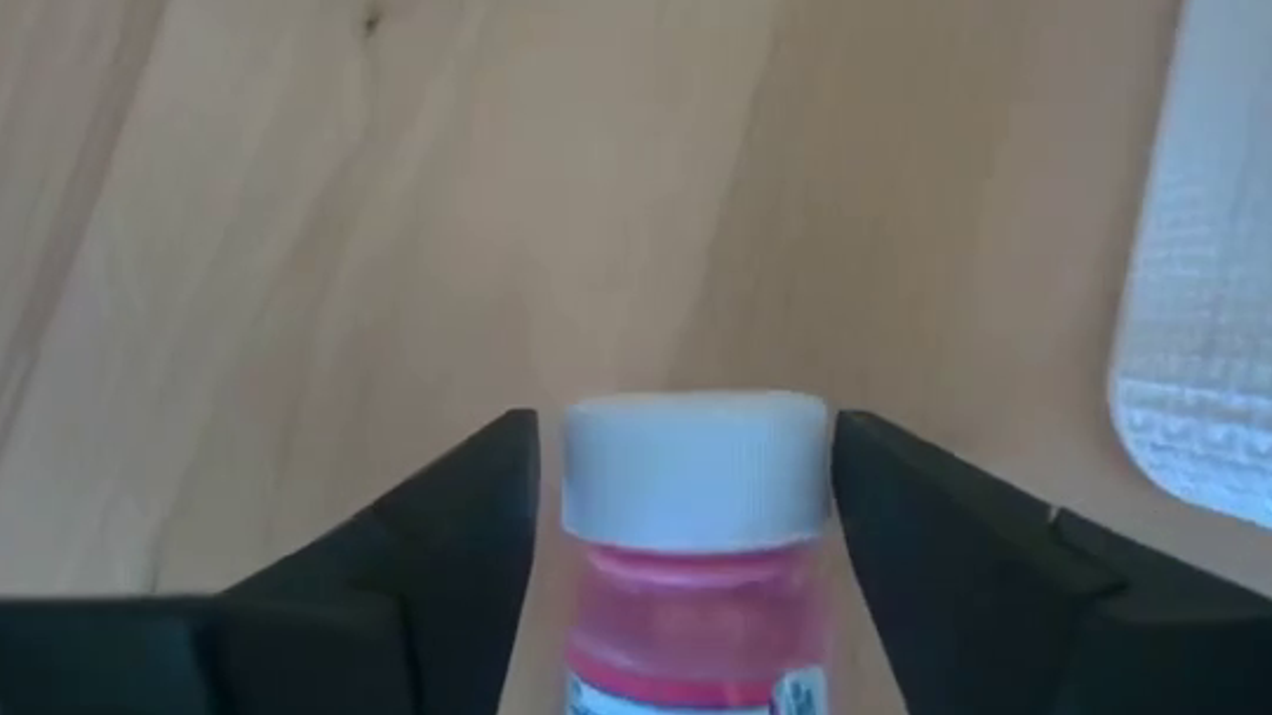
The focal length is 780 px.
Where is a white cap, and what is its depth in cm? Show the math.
Position in the image: (697, 532)
Edges: (565, 472), (828, 472)
Size in the image = 828 - 565 = 263 px
Real size ≈ 3.5 cm
Distance = focal length · real size / size in the image = 780 · 3.5 / 263 = 10.4 cm
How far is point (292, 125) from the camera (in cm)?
11.7
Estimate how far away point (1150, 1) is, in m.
0.14
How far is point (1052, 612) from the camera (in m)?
0.06
